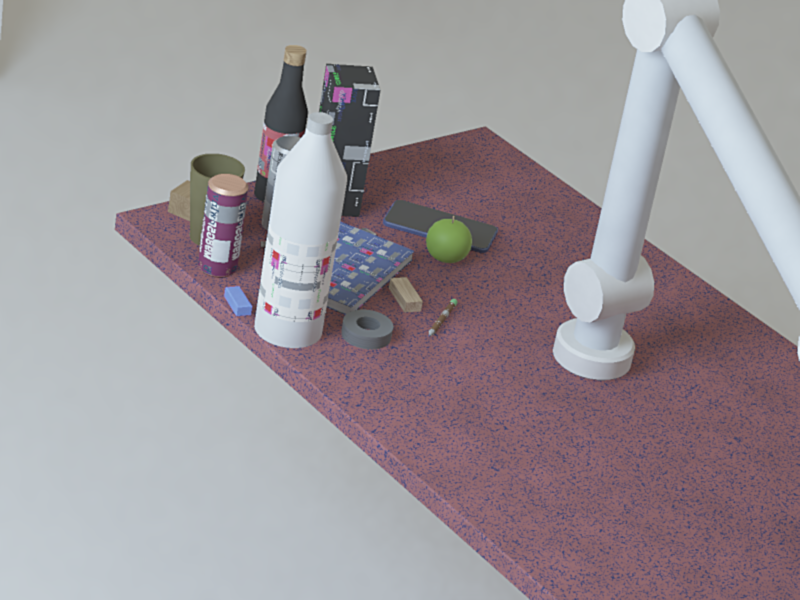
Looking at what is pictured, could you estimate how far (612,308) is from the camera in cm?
291.4

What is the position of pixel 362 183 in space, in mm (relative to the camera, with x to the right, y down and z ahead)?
(-53, -164, 3204)

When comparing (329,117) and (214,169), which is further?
(214,169)

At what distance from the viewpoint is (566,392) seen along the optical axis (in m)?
2.933

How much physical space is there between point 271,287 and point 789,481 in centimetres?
69.4

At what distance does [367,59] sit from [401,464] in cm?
256.8

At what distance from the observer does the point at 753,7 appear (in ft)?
19.054

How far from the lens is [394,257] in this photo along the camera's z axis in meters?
3.124

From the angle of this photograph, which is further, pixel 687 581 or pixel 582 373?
pixel 582 373

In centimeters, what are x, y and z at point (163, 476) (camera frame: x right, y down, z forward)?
(-39.0, 29.1, 375.1)

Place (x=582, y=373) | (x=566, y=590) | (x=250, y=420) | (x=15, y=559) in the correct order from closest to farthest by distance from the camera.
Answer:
(x=566, y=590), (x=582, y=373), (x=15, y=559), (x=250, y=420)

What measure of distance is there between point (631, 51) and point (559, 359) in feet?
8.517

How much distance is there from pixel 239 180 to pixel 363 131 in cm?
24.2

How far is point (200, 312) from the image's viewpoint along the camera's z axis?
13.745 ft

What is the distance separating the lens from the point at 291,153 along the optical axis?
2.816 m

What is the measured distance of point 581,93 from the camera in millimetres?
5224

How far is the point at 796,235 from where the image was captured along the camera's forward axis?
100.83 inches
